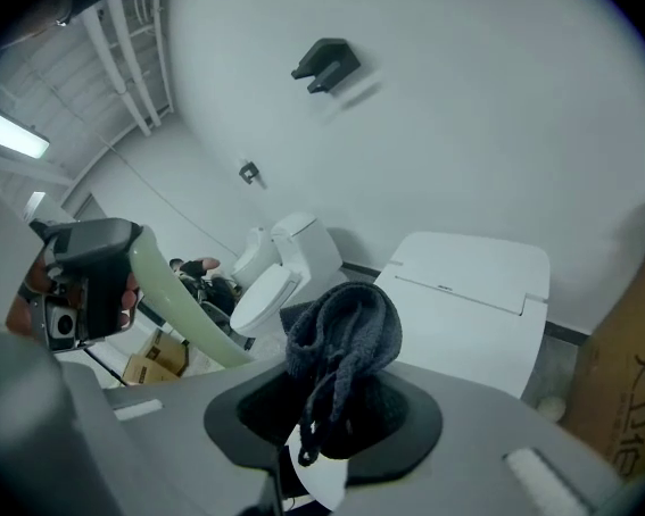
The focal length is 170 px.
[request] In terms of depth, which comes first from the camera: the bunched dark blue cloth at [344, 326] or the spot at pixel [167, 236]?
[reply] the bunched dark blue cloth at [344, 326]
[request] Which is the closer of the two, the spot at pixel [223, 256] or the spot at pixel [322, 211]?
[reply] the spot at pixel [322, 211]
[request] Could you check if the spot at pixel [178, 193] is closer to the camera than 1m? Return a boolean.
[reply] false
